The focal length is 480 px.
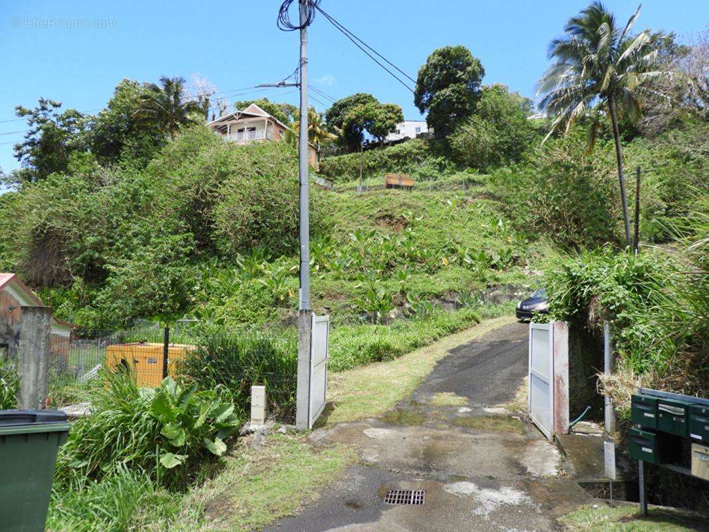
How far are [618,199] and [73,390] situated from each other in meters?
25.8

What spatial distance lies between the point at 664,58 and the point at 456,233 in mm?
14251

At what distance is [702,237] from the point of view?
4254 mm

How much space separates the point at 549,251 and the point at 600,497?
448 cm

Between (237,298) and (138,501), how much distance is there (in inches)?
564

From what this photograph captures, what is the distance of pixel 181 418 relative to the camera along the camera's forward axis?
6.14m

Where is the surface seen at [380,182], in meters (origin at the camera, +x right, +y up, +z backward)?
(1.92, 6.10, -35.12)

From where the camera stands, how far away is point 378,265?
67.2 ft

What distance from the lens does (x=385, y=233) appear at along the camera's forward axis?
2448cm

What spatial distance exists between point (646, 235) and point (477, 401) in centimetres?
1805

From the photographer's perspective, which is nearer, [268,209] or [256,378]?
[256,378]

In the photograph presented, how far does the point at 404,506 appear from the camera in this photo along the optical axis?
5031 mm

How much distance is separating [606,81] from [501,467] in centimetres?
2016

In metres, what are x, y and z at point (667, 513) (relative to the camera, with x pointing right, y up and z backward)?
(2.83, -2.23, -4.34)

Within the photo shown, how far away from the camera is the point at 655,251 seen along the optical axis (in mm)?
5957

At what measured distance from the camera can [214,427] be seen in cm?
655

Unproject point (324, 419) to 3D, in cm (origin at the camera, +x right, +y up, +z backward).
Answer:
(-50, -260, -812)

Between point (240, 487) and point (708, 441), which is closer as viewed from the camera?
point (708, 441)

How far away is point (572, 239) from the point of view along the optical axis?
24875mm

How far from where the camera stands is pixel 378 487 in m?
5.51

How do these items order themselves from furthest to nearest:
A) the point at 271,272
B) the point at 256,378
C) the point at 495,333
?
the point at 271,272 → the point at 495,333 → the point at 256,378

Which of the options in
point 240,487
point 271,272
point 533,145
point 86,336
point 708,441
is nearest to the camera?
point 708,441

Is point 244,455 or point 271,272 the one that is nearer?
point 244,455
